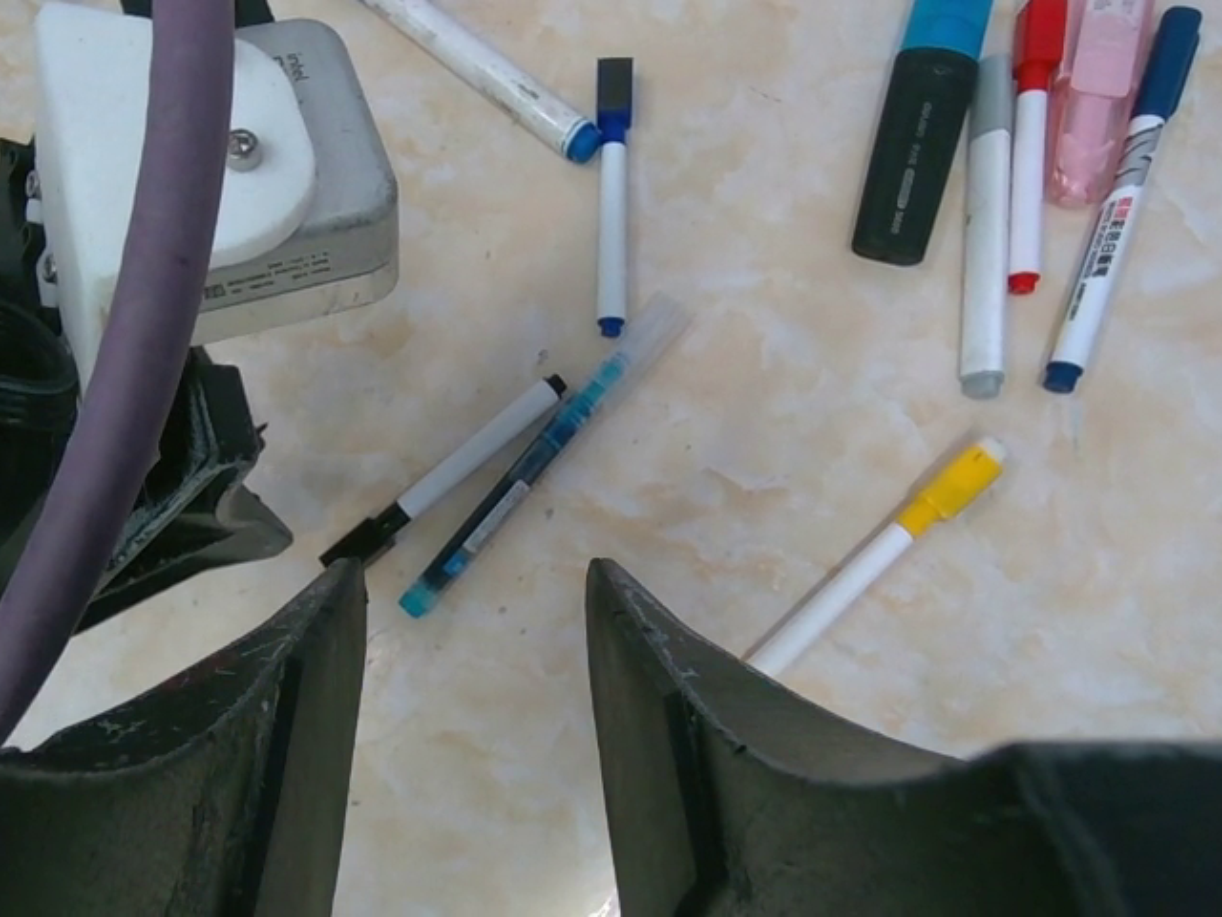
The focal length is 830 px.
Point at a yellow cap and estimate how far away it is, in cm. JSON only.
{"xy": [972, 469], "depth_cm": 26.1}
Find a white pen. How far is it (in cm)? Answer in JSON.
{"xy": [990, 109], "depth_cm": 28.3}
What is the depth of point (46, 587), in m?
0.082
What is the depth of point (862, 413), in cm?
28.2
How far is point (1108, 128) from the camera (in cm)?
27.7
